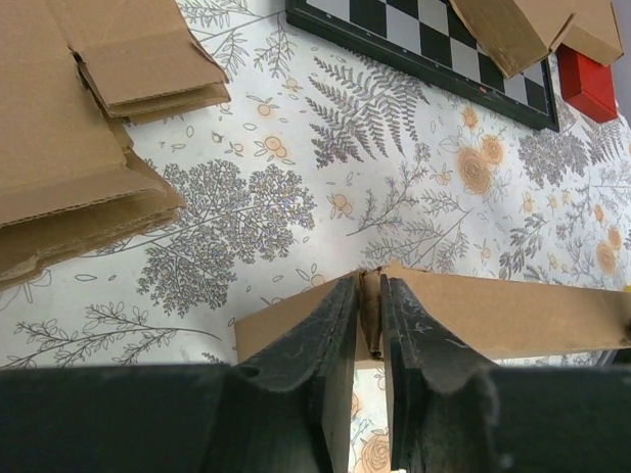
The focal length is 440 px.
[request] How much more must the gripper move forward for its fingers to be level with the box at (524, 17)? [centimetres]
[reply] approximately 31.4 cm
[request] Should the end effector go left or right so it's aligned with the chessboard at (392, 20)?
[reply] right
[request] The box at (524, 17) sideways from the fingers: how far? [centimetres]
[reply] 13.2 cm to the right
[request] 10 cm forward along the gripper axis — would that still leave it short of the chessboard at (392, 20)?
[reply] yes
